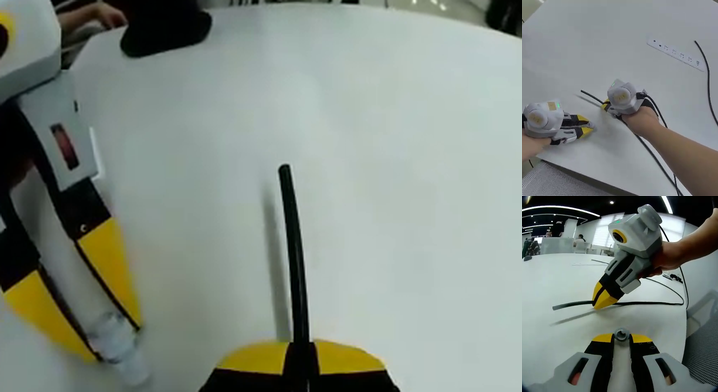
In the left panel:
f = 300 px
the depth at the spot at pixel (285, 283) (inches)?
5.6
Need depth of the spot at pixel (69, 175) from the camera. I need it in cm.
11.8
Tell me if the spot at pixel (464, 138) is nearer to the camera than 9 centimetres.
No
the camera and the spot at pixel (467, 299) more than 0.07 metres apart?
Yes
